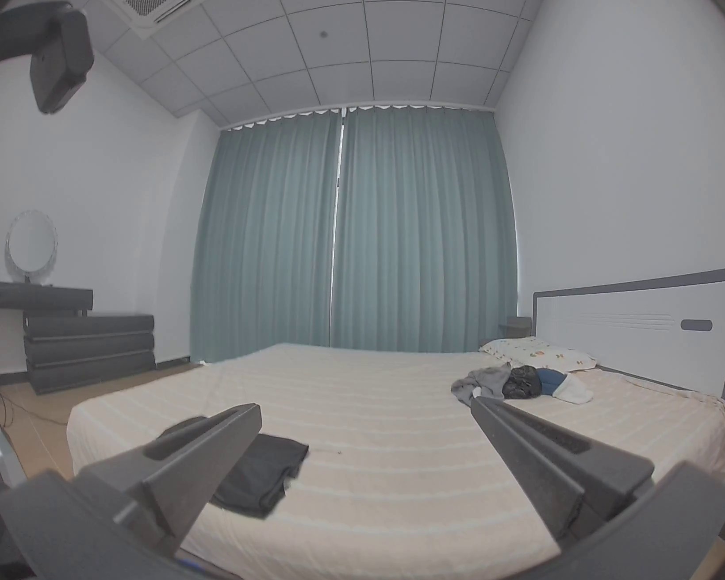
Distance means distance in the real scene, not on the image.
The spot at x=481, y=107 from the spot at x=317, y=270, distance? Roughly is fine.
Around 251 centimeters.

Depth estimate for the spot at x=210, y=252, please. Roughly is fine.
The depth is 224 centimeters.

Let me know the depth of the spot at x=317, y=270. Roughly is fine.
Around 206 centimeters.

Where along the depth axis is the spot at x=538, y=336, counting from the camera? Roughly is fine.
Maybe 140 centimeters.

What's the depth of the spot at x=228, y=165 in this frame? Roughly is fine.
I'd say 230 centimeters.

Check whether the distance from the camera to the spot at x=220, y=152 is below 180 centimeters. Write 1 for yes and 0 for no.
0

